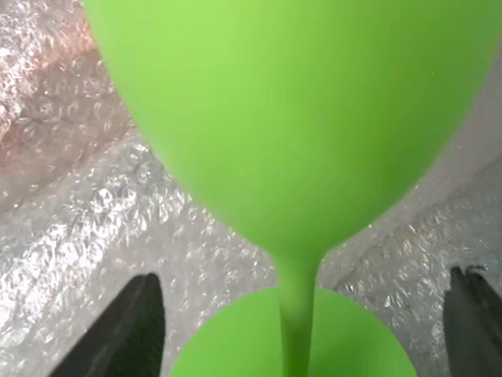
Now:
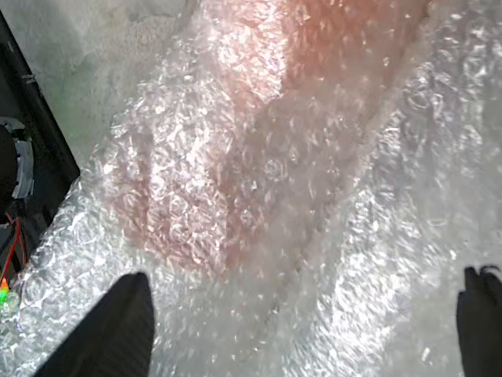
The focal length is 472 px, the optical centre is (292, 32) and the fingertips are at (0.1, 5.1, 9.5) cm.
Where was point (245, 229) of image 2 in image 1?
[38, 119]
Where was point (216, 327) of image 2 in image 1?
out of view
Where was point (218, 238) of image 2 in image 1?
[13, 111]
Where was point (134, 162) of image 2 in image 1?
out of view
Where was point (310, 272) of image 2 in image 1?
[72, 181]
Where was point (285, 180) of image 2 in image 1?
[93, 101]
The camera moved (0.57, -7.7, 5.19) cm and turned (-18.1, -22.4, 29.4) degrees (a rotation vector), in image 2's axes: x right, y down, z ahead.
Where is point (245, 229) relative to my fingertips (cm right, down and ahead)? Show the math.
In image 1: (38, 119)
Lens distortion: small
Corrected for the turn = (38, 119) rotated by (18.1, 22.4, -29.4) degrees = (270, 27)
Parallax in y = 27 - 229 = -202 px
Pixels from centre = 27 - 32 = -5 px
Depth = (focal length * move down - pixels from centre * move ahead) / parallax = (472 * (-7.7) - (-5) * 5.19) / (-202) = (-3634.4 - (-25.95)) / (-202) = -3608.45 / (-202) = 17.9 cm
Right of the camera ~ -1.8 cm
Down from the camera ~ 6.9 cm
From the fingertips = (right, down, depth) - fingertips = (-1.8, 6.9, 17.9) - (0.1, 5.1, 9.5) = (-1.9, 1.8, 8.4) cm
If I closed now, would that point be between the fingertips? no
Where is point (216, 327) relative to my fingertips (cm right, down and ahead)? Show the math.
In image 1: out of view, so can't triangulate
Estimated depth ~ 19.0 cm
Right of the camera ~ -3.1 cm
Down from the camera ~ 11.1 cm
From the fingertips = (right, down, depth) - fingertips = (-3.1, 11.1, 19.0) - (0.1, 5.1, 9.5) = (-3.2, 6.0, 9.5) cm
If I closed now, would that point be between the fingertips? no
